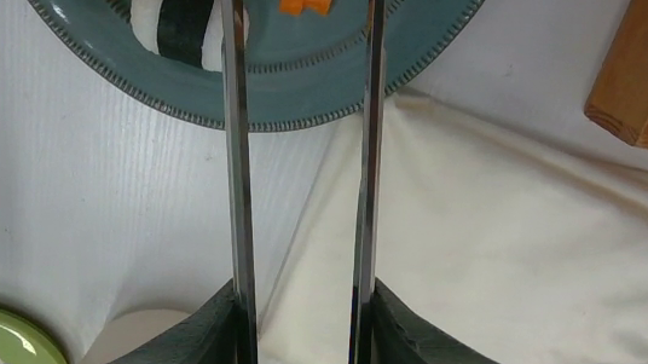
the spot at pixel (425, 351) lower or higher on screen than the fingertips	lower
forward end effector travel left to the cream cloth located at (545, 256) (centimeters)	7.0
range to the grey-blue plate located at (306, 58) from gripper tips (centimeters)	12.0
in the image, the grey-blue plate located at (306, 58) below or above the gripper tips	above
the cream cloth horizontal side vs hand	right
